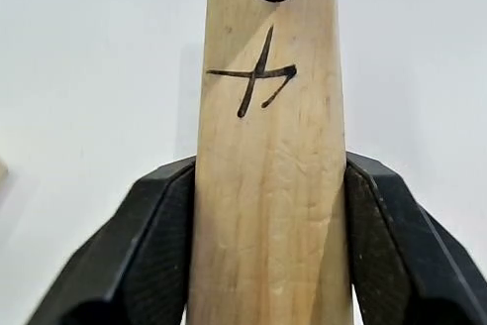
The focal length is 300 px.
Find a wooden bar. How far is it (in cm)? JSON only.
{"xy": [270, 293], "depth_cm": 7.6}
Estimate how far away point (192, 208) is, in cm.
8.6
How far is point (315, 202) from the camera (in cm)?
8.1
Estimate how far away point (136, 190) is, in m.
0.074
